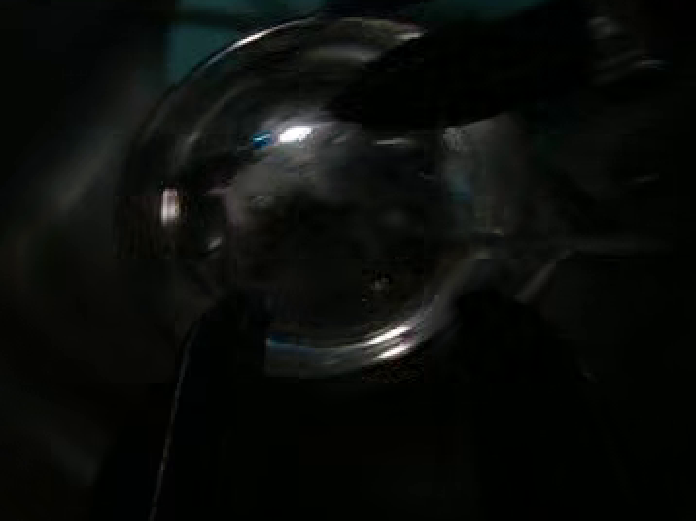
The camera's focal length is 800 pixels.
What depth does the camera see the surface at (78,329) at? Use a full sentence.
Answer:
The surface at (78,329) lies at roughly 13.9 in from the camera.
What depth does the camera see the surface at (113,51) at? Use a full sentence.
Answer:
The surface at (113,51) lies at roughly 15.3 in from the camera.
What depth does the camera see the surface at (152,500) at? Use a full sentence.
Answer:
The surface at (152,500) lies at roughly 2.8 in from the camera.
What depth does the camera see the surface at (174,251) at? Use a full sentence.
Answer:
The surface at (174,251) lies at roughly 10.5 in from the camera.
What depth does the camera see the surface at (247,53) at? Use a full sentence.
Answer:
The surface at (247,53) lies at roughly 10.9 in from the camera.
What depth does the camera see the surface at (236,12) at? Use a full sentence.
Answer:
The surface at (236,12) lies at roughly 15.4 in from the camera.
